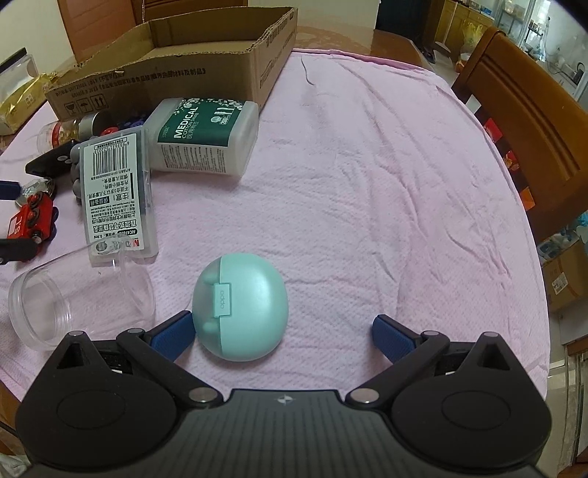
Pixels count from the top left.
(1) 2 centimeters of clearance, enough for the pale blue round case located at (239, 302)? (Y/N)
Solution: N
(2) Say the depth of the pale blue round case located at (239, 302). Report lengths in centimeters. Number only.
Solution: 12.9
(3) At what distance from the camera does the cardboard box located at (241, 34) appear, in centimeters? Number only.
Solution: 32.1
